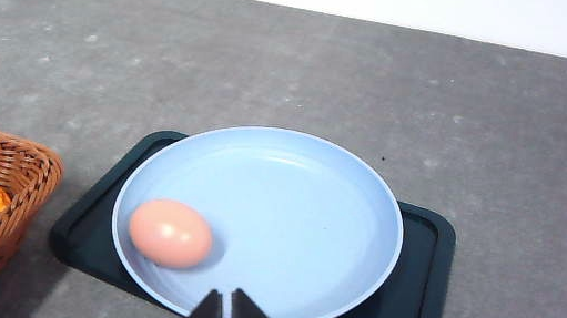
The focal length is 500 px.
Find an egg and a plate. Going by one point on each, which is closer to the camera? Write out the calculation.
Egg: pixel (169, 232), depth ≈ 31.8 cm
Plate: pixel (305, 221), depth ≈ 37.2 cm
Depths: 31.8 < 37.2
Closer to the camera: egg
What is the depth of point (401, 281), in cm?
34.2
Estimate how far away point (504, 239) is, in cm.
38.0
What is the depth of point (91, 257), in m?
0.349
